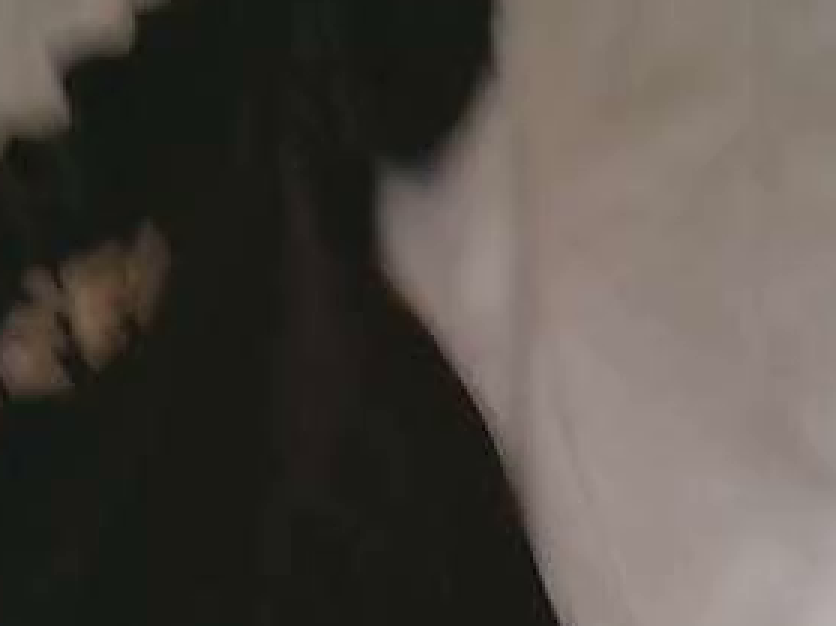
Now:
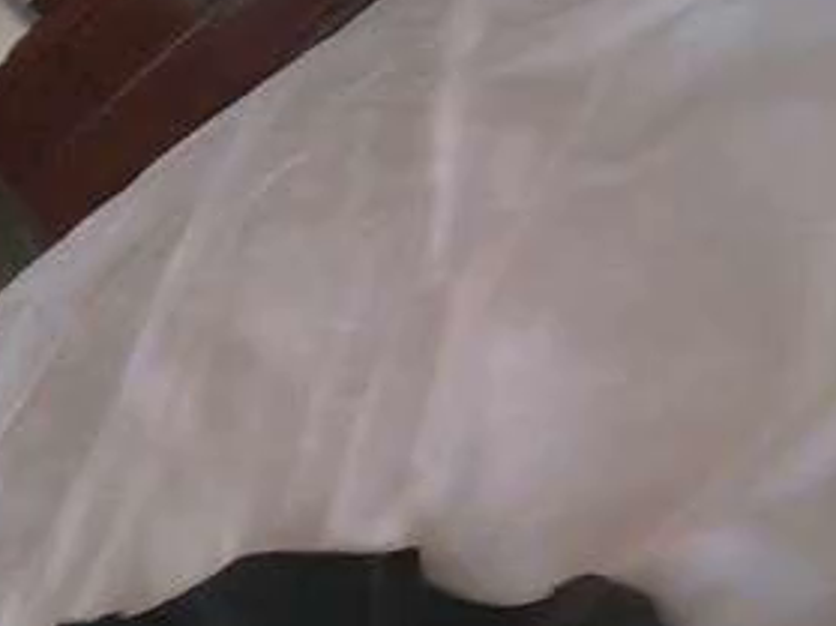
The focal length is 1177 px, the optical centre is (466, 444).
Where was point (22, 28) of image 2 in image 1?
out of view
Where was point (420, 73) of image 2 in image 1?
out of view
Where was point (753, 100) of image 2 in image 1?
out of view
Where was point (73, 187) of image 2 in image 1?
out of view
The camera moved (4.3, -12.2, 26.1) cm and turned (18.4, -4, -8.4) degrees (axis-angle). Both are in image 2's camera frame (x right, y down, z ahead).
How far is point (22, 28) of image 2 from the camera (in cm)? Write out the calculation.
In image 1: out of view, so can't triangulate
Estimated depth ~ 313.7 cm
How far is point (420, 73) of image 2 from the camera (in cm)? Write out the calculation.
In image 1: out of view, so can't triangulate
Estimated depth ~ 87.0 cm
